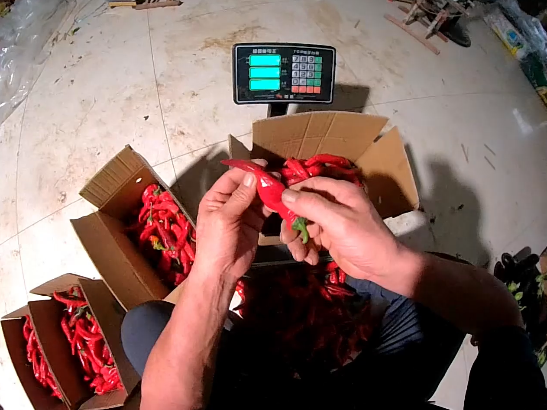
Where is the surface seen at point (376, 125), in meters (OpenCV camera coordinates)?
(0.216, -0.171, 0.515)

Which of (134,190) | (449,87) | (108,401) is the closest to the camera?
(108,401)

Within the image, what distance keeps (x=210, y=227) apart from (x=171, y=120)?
2.418 ft

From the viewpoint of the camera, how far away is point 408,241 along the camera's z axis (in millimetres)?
844

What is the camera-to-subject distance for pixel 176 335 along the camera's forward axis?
26.9cm

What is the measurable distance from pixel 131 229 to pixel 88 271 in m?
0.276

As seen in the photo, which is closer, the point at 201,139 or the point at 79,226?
the point at 79,226

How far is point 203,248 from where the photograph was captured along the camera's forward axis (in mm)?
278

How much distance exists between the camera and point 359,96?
0.943 meters

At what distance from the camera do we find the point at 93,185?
0.504 metres

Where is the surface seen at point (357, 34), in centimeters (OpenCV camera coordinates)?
(39.0, -81.4, 102.5)

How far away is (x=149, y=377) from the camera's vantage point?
250 millimetres

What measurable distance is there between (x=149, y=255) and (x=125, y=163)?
0.247 m

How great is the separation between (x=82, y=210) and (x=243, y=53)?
0.748m

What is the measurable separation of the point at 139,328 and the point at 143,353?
3.9 centimetres

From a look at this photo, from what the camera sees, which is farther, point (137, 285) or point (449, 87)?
point (449, 87)

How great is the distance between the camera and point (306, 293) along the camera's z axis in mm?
669

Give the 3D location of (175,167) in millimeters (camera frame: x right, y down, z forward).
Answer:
(-320, -126, 823)

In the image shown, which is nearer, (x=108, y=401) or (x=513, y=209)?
(x=108, y=401)

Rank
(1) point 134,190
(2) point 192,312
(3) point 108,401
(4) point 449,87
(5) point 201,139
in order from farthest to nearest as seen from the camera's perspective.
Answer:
(4) point 449,87 → (5) point 201,139 → (1) point 134,190 → (3) point 108,401 → (2) point 192,312

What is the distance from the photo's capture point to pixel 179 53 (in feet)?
3.095

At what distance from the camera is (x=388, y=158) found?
0.529m

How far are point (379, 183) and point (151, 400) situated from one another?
60.3 cm
